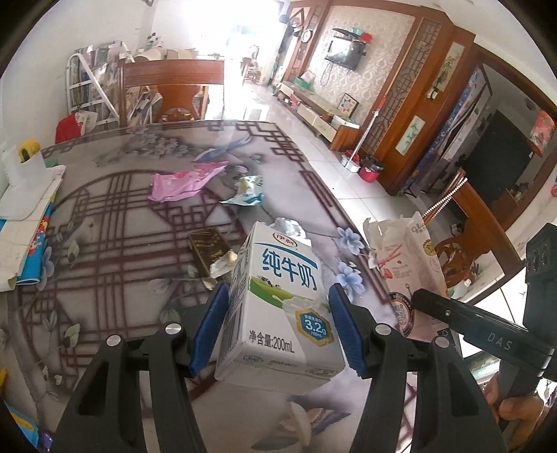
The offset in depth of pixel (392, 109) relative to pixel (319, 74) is -0.91 metres.
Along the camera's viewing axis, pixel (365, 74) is 2.03 metres out.
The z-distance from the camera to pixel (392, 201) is 2.12 metres.
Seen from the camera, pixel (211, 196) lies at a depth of 0.37 metres.
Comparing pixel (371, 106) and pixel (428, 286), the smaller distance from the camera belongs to pixel (428, 286).
